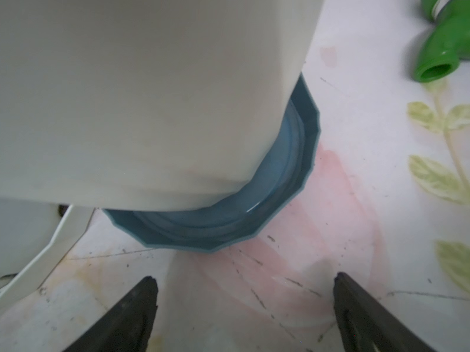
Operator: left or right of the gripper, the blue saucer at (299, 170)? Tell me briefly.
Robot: Right for the blue saucer at (299, 170).
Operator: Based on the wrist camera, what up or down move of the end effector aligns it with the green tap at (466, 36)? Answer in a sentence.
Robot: I'd say 10.3 centimetres up.
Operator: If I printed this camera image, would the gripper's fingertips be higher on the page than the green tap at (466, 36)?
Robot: No.
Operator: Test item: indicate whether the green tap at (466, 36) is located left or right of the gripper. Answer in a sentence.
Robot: That's right.
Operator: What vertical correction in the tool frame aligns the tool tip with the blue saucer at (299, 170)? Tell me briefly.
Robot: About 3.6 centimetres up.
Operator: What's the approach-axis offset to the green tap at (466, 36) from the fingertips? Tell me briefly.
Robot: Roughly 8.0 centimetres ahead of the tips.
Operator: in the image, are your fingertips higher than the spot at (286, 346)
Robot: Yes.
